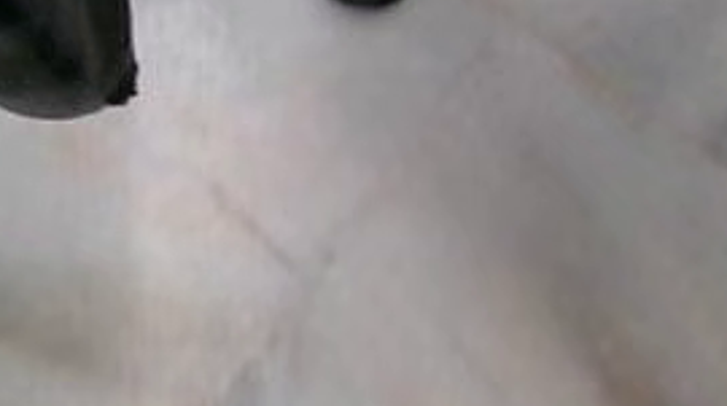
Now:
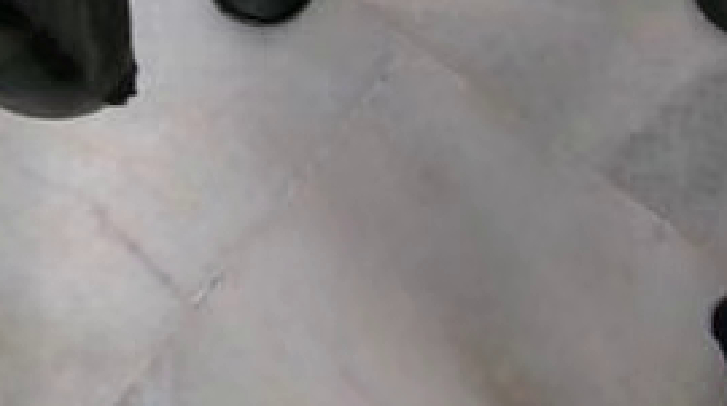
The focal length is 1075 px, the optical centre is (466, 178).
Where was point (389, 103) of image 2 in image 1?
[492, 84]
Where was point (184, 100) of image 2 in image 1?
[294, 82]
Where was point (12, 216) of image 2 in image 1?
[136, 197]
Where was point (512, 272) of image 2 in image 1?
[614, 247]
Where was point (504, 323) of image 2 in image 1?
[607, 297]
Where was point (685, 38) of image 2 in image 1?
out of view
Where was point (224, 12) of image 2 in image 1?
out of view
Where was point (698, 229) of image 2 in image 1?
out of view
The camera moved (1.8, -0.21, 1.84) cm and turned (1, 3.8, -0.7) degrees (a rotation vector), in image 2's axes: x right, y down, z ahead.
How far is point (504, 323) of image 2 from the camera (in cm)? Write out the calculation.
Same point in image 1: (607, 297)
Lens distortion: small
Corrected for the turn = (607, 297) rotated by (-1, -3.8, 0.7) degrees = (534, 316)
Shift in x = 534 - 504 = 30 px
Pixels from centre = 534 - 466 = 68 px
Depth = (focal length · move right - pixels from centre · move ahead) / shift = (1075 · 1.8 - 68 · 1.84) / 30 = (1935 - 125.12) / 30 = 1809.88 / 30 = 60.3 cm
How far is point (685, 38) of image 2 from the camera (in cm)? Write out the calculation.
Same point in image 1: out of view, so can't triangulate
Depth by eye ≈ 62.6 cm
